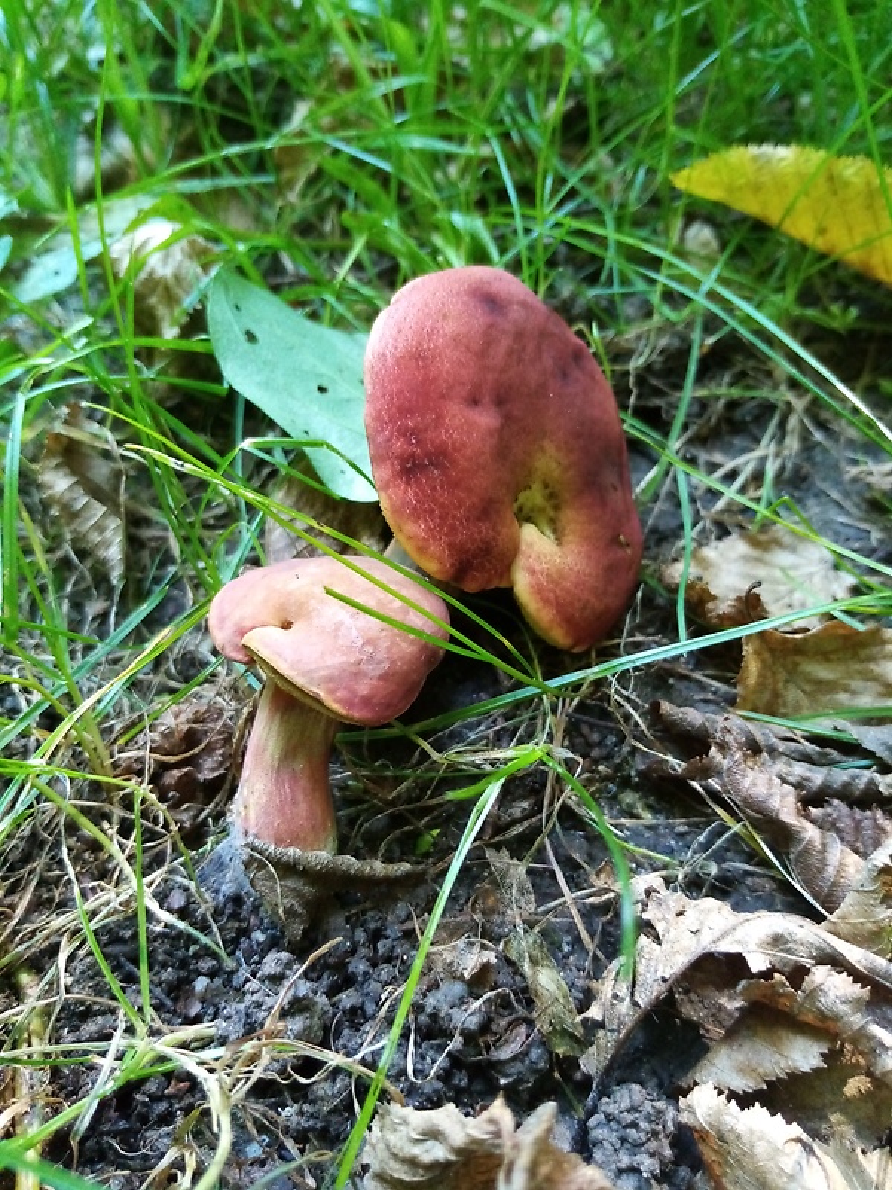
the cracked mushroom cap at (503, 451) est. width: 0.037m
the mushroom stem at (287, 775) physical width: 0.012m
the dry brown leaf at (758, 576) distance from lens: 0.178m
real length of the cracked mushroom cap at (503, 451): 0.058m
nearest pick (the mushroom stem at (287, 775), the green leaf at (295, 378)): the mushroom stem
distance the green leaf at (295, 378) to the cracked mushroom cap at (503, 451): 0.039m
